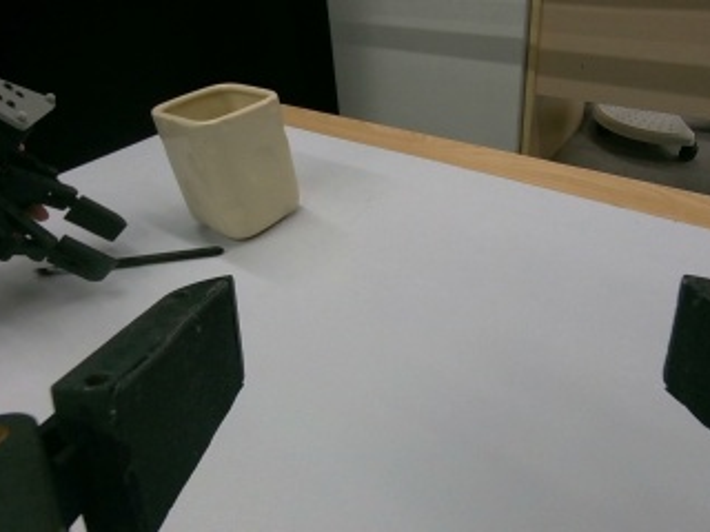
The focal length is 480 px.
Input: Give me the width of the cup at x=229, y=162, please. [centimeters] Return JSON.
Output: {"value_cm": 9.5}
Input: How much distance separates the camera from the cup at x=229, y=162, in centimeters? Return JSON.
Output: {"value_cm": 36.8}
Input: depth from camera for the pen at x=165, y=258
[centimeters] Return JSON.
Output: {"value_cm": 39.7}
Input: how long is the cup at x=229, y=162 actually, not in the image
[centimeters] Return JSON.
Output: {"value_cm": 13.3}
